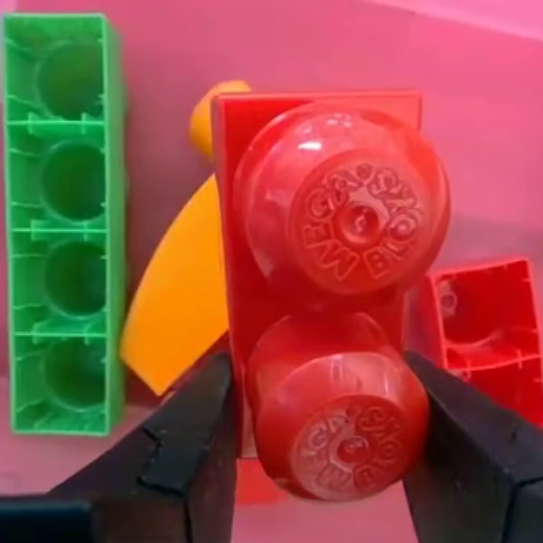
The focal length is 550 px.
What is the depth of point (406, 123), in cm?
8.7
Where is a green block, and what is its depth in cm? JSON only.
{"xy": [64, 96], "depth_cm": 16.9}
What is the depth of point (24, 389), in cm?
16.9
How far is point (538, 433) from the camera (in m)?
0.071
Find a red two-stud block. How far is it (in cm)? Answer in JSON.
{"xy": [329, 168], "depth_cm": 7.4}
